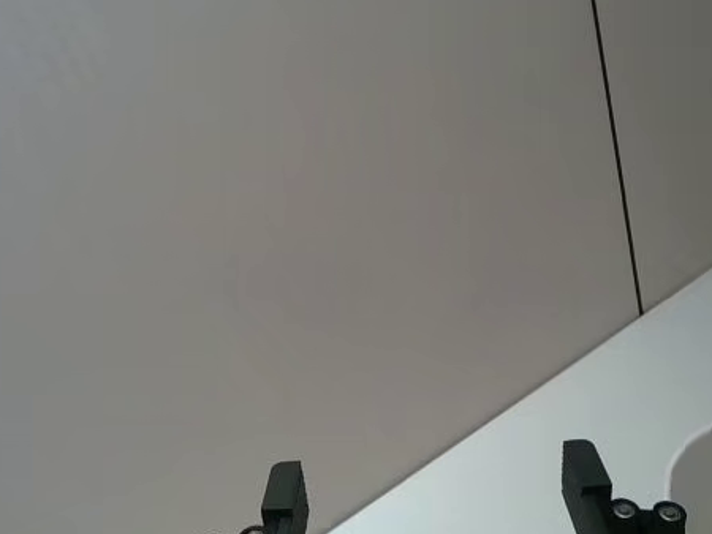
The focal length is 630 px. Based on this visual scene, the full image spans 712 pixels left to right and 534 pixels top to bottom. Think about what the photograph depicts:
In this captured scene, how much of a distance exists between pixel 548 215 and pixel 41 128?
1.050 feet

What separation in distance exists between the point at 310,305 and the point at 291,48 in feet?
0.47

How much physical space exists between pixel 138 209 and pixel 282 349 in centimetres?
11.1

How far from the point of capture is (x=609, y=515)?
0.15m

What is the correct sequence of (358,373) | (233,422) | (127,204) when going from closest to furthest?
(127,204)
(233,422)
(358,373)

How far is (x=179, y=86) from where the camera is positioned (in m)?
0.31

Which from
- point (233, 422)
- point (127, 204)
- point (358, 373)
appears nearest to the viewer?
point (127, 204)

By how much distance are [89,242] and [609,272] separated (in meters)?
0.38

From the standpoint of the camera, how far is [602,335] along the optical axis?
0.49m

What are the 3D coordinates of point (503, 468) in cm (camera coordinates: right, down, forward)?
(9.6, 13.1, 39.8)

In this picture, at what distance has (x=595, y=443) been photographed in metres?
0.39

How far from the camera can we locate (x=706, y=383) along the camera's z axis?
409mm

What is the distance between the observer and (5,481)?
306mm

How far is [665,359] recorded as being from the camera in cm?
45.0

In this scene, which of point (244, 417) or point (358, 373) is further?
point (358, 373)

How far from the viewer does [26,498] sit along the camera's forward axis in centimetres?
31.2

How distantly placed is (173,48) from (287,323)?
0.16 m

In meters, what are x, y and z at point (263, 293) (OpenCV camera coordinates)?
(-0.051, 0.014, 0.352)

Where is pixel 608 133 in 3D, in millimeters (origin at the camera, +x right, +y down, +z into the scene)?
(192, -102, 459)

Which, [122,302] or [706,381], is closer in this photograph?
[122,302]

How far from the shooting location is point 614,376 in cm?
44.9

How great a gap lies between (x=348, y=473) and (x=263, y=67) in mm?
250

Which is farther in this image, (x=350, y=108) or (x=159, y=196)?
(x=350, y=108)
